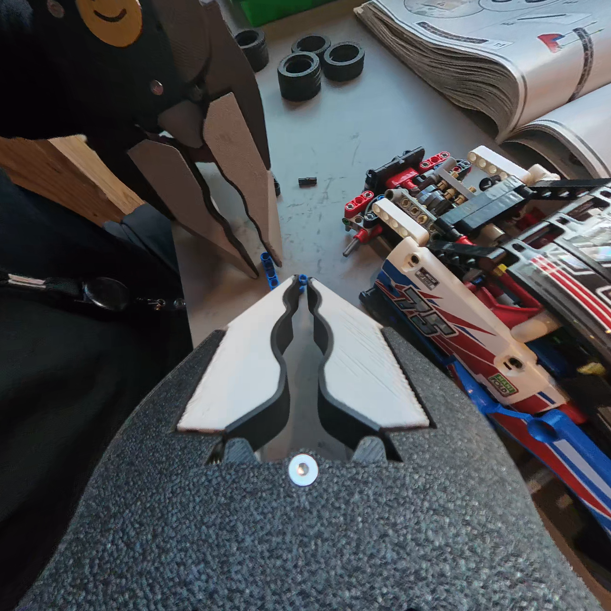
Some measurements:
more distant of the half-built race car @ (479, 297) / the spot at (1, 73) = spot at (1, 73)
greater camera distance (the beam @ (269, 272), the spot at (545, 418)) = beam @ (269, 272)
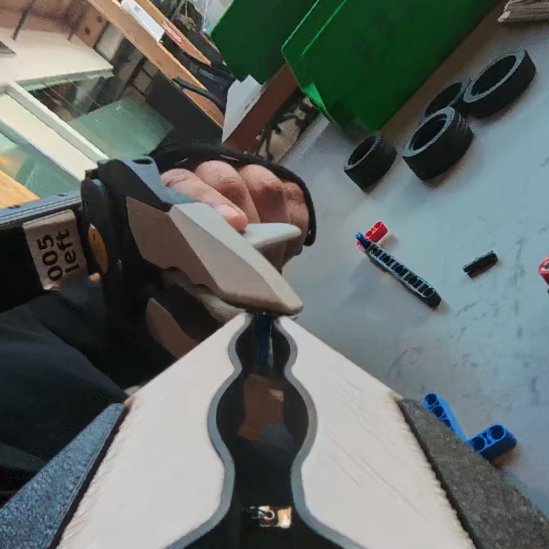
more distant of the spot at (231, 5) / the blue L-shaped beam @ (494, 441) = spot at (231, 5)
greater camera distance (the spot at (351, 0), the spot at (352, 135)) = spot at (352, 135)
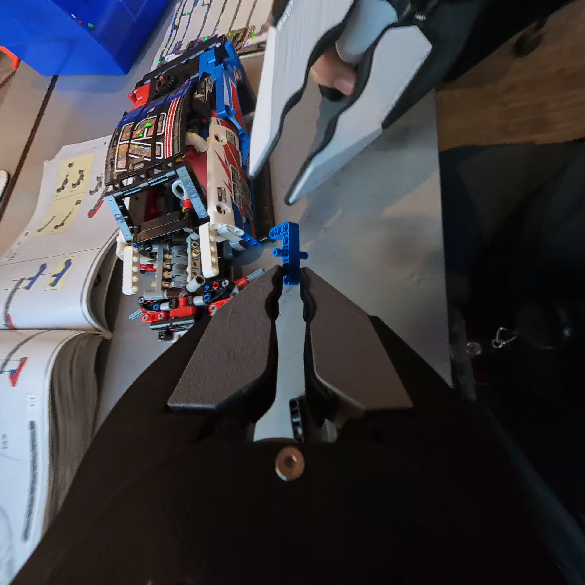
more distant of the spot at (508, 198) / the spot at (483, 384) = spot at (508, 198)
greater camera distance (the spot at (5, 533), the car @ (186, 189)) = spot at (5, 533)
